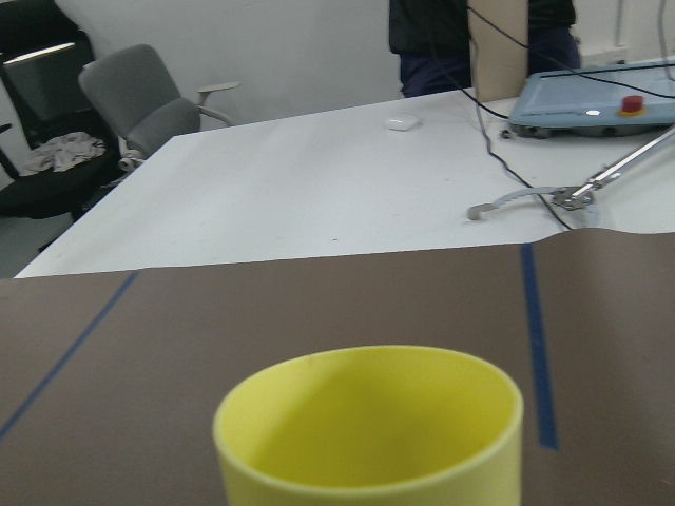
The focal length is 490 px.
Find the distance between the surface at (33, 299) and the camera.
554 millimeters
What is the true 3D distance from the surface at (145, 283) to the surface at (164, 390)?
174 millimeters
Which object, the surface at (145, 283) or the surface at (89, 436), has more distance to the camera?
The surface at (145, 283)
